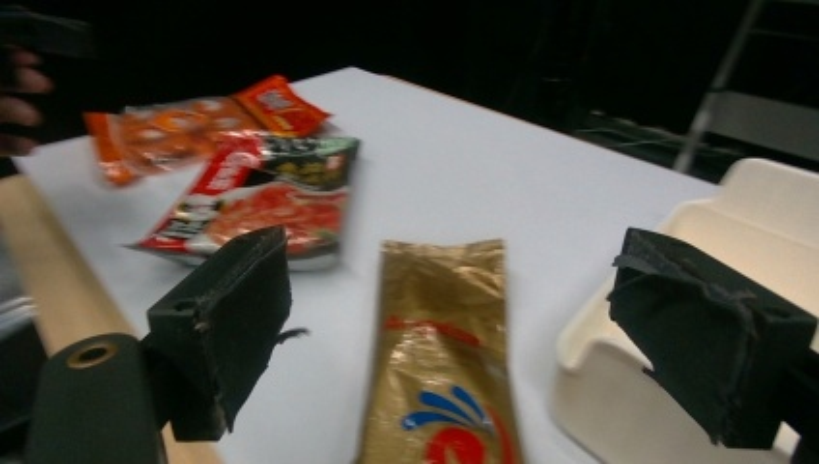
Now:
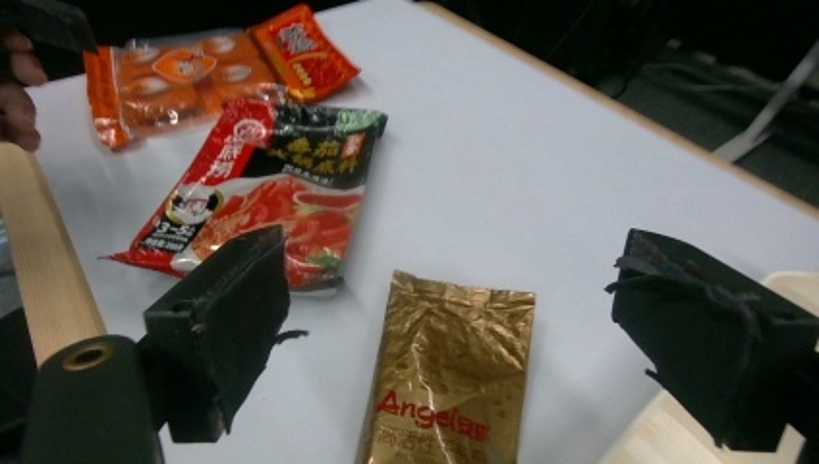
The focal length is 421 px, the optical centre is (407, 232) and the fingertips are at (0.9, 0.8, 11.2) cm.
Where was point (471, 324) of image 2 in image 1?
[453, 270]
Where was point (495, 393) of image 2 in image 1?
[482, 313]
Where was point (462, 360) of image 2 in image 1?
[449, 293]
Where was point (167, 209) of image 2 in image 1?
[174, 213]
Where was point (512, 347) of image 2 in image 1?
[490, 281]
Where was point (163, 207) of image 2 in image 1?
[171, 212]
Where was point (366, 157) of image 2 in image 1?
[346, 169]
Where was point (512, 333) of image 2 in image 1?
[489, 272]
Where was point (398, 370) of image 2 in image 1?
[396, 301]
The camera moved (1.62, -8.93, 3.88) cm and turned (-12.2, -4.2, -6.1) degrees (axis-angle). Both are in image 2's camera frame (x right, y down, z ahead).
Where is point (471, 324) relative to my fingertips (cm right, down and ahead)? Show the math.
Match in image 1: (453, 270)
Lens distortion: small
With the camera's turn undone = (453, 270) rotated by (12.2, 4.2, 6.1) degrees = (485, 186)
Shift in y = 186 - 324 = -138 px
Pixels from centre = 186 - 232 = -46 px
Depth = (focal length · move down - pixels from centre · move ahead) / shift = (421 · (-8.93) - (-46) · 3.88) / (-138) = (-3759.53 - (-178.48)) / (-138) = -3581.05 / (-138) = 25.9 cm
Right of the camera = (x - centre x) · depth / focal length = (471 - 407) · 25.9 / 421 = 3.9 cm
Down from the camera = (y - centre y) · depth / focal length = (324 - 232) · 25.9 / 421 = 5.7 cm
Offset = (right, down, depth) - fingertips = (3.9, 5.7, 25.9) - (0.9, 0.8, 11.2) = (3.0, 4.9, 14.7) cm
Between the fingers? no
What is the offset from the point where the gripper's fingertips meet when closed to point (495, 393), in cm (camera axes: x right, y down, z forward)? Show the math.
Match in image 1: (482, 313)
Lens distortion: small
With the camera's turn undone = (482, 313) rotated by (12.2, 4.2, 6.1) degrees = (508, 232)
Shift in y = 232 - 393 = -161 px
Pixels from centre = 232 - 232 = 0 px
Depth = (focal length · move down - pixels from centre · move ahead) / shift = (421 · (-8.93) - 0 · 3.88) / (-161) = (-3759.53 - 0) / (-161) = -3759.53 / (-161) = 23.4 cm
Right of the camera = (x - centre x) · depth / focal length = (495 - 407) · 23.4 / 421 = 4.9 cm
Down from the camera = (y - centre y) · depth / focal length = (393 - 232) · 23.4 / 421 = 8.9 cm
Offset = (right, down, depth) - fingertips = (4.9, 8.9, 23.4) - (0.9, 0.8, 11.2) = (4.0, 8.1, 12.2) cm
Between the fingers? no
